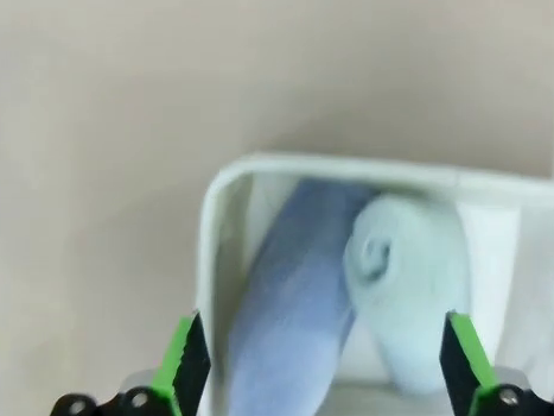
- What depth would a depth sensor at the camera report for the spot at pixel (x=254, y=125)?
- ~358 mm.
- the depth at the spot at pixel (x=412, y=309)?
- ~242 mm.
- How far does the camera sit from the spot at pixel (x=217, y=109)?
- ~357 mm.
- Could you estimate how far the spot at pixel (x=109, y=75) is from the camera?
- ~354 mm.
